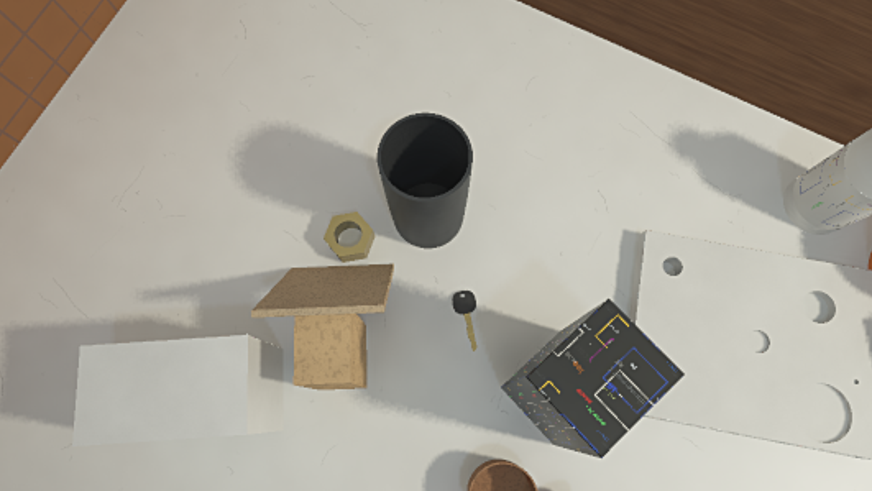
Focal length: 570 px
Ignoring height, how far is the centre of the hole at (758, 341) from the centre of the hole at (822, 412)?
7 centimeters

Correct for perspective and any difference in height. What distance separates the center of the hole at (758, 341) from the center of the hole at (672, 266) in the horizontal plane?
9 centimeters

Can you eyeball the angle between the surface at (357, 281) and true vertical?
29 deg

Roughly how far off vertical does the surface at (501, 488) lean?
90 deg

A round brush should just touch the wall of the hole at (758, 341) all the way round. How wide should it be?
2 centimeters

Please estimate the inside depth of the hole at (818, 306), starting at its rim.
1 centimeter

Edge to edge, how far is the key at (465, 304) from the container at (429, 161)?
5 centimeters

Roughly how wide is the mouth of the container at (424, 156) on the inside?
6 centimeters

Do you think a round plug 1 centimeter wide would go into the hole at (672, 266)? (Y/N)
Y

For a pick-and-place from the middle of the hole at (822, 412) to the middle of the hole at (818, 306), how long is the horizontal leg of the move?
9 centimeters

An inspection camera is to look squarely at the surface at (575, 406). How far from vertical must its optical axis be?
0 deg

